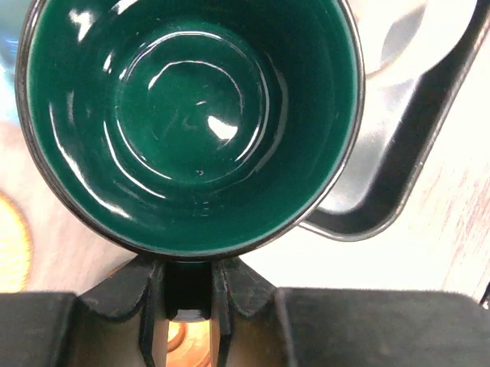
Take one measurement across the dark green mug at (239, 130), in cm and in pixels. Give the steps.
Real size ~ 9.1 cm
Edge pixels: (23, 130), (356, 130)
Size in the image = 356 - 23 = 333 px
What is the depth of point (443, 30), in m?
0.23
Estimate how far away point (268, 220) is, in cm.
10.1
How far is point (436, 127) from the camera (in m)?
0.22
